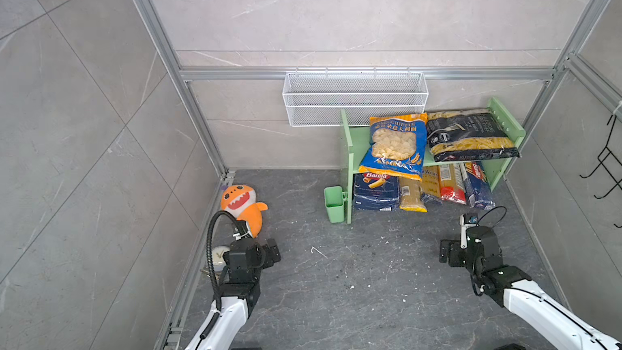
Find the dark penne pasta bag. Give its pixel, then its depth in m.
(456, 134), 0.857 m
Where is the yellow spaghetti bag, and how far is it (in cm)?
(411, 188), 96.1 cm
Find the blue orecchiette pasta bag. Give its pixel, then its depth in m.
(396, 147), 0.825 m
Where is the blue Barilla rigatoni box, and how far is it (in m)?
(371, 191), 0.920 m
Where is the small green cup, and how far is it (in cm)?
(336, 197), 103.2 cm
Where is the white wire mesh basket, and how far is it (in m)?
(327, 93), 0.935 m
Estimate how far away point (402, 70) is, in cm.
92.0
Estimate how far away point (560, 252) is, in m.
0.947
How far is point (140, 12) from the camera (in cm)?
78.2
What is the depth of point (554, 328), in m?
0.488
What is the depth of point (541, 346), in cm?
80.7
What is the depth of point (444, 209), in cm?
110.4
